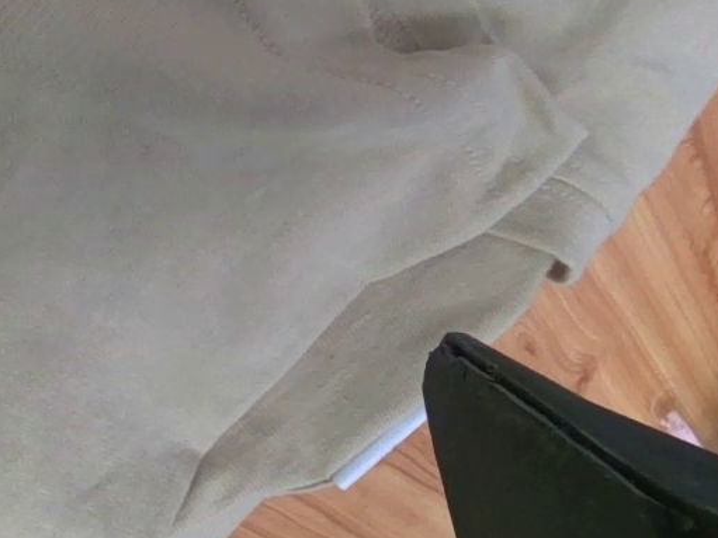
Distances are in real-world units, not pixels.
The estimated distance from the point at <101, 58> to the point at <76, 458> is 10.0 centimetres.
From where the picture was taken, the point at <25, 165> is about 16.3 centimetres away.
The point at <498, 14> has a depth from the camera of 21.2 centimetres.
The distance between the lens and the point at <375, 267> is 23.3 centimetres.
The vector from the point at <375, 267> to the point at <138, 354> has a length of 6.4 centimetres.
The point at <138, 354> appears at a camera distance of 20.4 centimetres.
